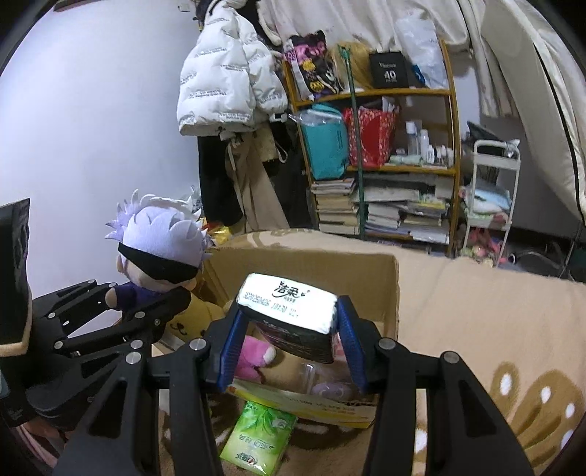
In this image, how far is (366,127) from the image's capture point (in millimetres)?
783

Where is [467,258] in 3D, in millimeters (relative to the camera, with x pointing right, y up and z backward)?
(329, -29, -330)

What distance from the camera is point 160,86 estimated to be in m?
0.85

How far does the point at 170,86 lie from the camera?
89.7 cm

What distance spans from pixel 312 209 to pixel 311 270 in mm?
912

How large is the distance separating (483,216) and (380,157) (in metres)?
0.48

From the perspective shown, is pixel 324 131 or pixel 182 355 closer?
pixel 182 355

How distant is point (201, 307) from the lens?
212mm

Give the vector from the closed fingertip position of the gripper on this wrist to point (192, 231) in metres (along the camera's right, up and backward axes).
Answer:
(-0.070, 0.044, -0.018)

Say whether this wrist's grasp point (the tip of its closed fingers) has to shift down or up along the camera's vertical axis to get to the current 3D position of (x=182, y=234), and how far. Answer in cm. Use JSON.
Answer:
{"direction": "up", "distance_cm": 4.2}

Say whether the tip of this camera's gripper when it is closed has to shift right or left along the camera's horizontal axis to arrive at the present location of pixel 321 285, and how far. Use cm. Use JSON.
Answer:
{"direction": "right", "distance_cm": 3.3}

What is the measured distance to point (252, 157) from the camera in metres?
1.01

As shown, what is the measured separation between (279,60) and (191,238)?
1.01 metres

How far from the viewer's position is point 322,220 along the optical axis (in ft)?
3.70

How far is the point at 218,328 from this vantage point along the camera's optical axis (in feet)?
0.28

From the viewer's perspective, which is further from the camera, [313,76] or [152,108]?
[152,108]

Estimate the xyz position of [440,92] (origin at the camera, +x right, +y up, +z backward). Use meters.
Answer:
(0.547, 0.554, -0.559)

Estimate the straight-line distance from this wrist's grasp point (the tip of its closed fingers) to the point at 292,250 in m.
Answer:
0.12

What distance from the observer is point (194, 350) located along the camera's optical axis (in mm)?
69

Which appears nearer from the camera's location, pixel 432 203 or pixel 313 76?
pixel 313 76

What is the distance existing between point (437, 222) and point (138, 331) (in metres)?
1.08

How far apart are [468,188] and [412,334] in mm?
728

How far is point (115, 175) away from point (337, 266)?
1132 millimetres

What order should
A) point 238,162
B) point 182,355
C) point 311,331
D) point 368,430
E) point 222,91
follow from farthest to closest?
1. point 238,162
2. point 222,91
3. point 368,430
4. point 311,331
5. point 182,355

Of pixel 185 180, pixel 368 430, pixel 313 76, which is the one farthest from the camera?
pixel 185 180

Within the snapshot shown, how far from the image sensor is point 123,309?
0.12m

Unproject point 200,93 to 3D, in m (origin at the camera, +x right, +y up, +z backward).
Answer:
(-0.323, 0.526, -0.623)
